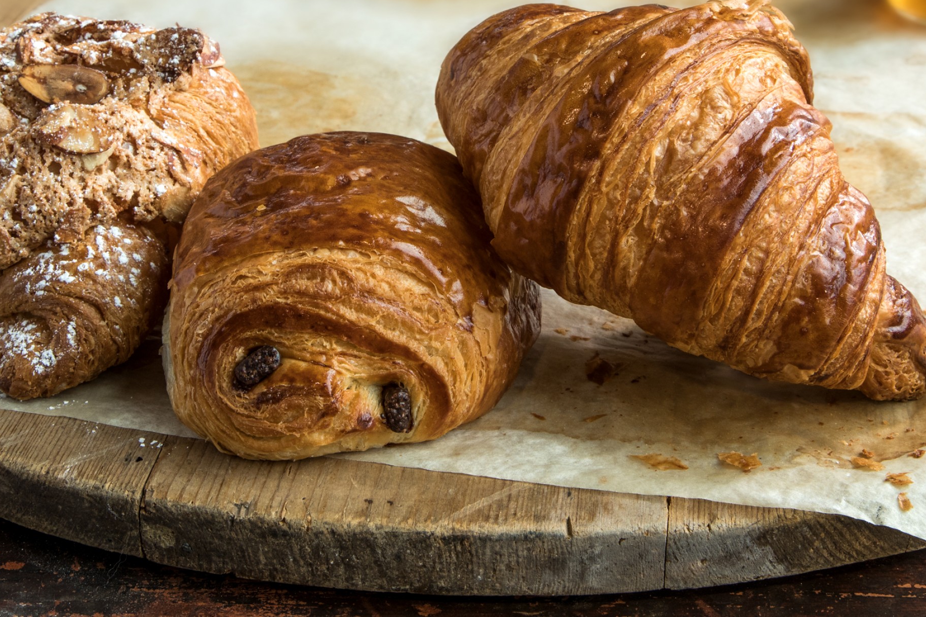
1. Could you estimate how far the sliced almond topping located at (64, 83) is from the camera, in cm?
47.2 centimetres
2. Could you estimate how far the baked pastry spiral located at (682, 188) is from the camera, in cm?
41.6 centimetres
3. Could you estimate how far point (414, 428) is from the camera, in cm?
42.8 centimetres
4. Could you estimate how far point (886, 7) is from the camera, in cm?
68.7 centimetres
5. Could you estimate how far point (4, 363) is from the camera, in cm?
44.5 centimetres
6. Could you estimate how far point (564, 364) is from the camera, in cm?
46.6 centimetres
